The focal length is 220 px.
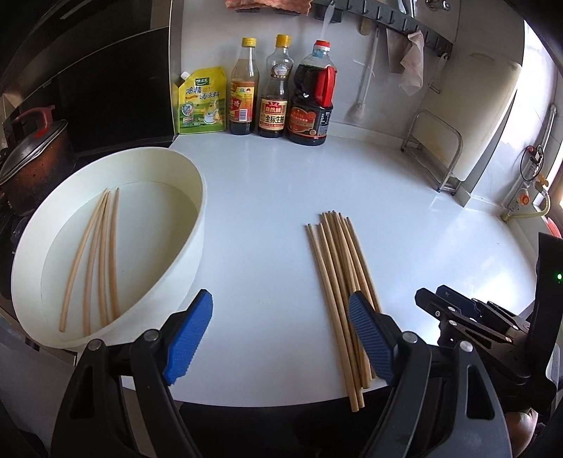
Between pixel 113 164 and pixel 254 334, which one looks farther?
pixel 113 164

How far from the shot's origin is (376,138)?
21.94 inches

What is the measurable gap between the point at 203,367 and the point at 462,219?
583 millimetres

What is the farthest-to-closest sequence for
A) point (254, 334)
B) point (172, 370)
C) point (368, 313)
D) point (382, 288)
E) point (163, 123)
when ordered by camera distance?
point (163, 123)
point (382, 288)
point (254, 334)
point (368, 313)
point (172, 370)

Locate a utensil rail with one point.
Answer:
(387, 17)

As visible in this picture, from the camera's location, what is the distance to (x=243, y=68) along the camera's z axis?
36.2 cm

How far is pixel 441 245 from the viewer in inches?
12.27

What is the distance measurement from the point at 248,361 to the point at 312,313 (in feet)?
0.273

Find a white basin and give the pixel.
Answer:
[191,225]

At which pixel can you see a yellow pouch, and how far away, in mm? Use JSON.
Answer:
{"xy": [200, 102], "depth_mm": 435}

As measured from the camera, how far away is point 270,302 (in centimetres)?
21.8

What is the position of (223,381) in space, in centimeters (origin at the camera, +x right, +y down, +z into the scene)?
(-5.2, 13.0, 15.8)

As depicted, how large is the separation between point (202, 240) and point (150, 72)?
1.434ft

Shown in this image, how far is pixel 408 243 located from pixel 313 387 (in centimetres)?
25.8

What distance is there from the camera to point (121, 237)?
0.216 meters

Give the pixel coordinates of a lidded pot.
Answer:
[31,158]

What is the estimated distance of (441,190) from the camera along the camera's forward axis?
454 mm

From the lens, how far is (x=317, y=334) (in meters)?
0.200

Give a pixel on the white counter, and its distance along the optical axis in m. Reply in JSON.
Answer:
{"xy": [267, 197], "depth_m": 0.330}

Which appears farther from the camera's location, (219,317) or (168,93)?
(168,93)

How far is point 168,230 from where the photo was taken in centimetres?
23.3

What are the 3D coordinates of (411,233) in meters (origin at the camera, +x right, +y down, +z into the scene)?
(0.222, -0.005, 0.319)
